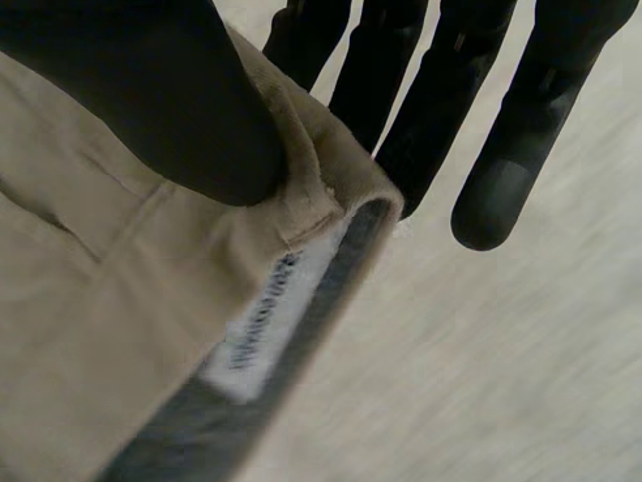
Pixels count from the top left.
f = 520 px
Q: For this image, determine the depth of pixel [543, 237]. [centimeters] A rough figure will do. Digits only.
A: 64
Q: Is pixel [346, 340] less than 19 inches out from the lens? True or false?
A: False
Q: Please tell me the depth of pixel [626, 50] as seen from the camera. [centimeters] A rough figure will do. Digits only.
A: 65
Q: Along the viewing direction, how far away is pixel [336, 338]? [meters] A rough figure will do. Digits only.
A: 0.66
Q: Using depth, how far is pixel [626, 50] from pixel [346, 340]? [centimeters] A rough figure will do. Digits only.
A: 52
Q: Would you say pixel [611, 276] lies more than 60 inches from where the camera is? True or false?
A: False
